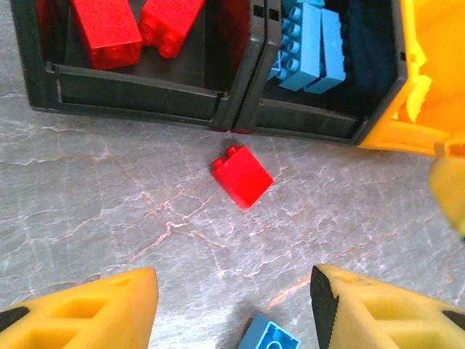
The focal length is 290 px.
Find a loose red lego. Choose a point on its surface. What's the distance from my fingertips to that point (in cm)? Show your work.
Where the fingertips would meet: pixel (232, 281), depth ≈ 9.4 cm
Loose red lego: pixel (243, 175), depth ≈ 21.6 cm
Ahead = object depth - fingertip depth = 21.6 - 9.4 = 12.2 cm
Right of the fingertips ≈ 0.9 cm
Down from the fingertips ≈ -3.4 cm
Total distance = √(ahead² + right² + down²) = √(12.2² + 0.9² + (-3.4)²) = 12.7 cm
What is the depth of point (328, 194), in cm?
26.6
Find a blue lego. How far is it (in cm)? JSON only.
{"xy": [267, 336], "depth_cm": 20.8}
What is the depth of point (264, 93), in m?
0.246
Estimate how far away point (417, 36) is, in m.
0.306
